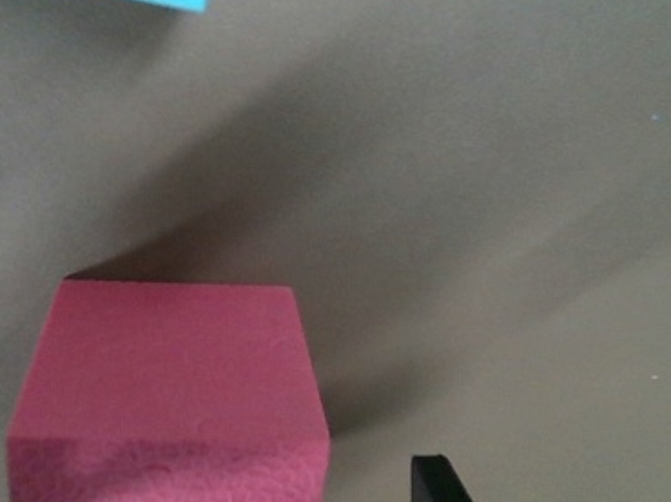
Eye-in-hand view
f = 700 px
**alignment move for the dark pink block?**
5 mm left, 22 mm up

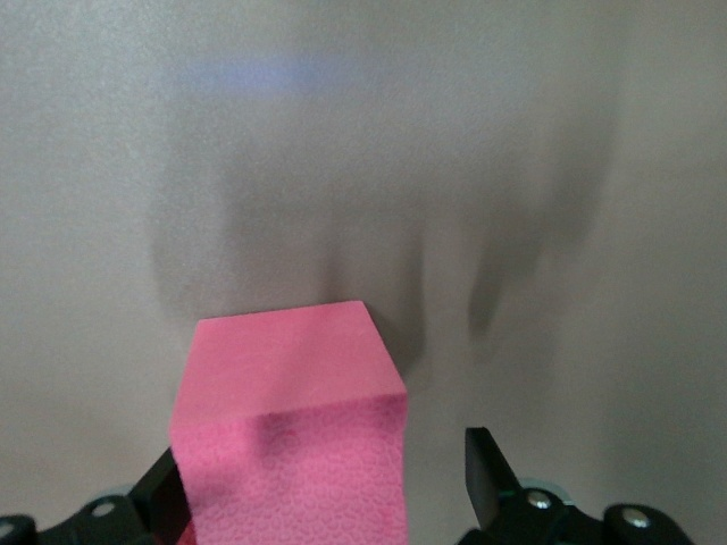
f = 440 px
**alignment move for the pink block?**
9 mm left, 27 mm up

